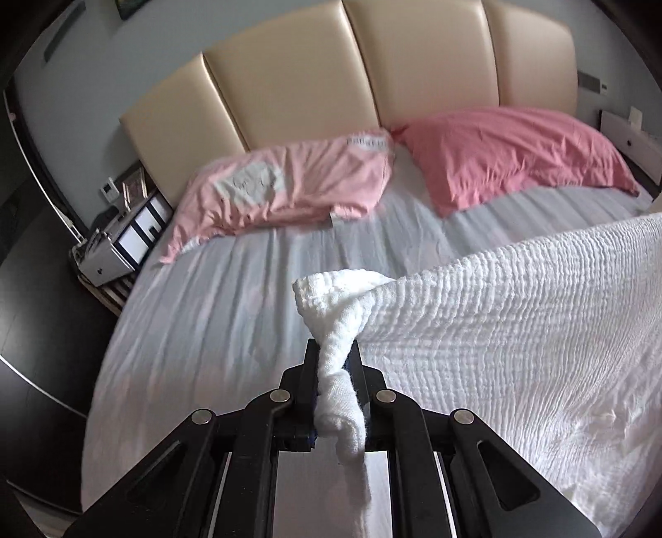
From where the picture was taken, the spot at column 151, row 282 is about 0.640 m away.
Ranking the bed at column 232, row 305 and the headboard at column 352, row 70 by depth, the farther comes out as the headboard.
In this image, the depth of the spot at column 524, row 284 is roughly 0.131 m.
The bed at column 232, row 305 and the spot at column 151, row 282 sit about 0.390 m from each other.
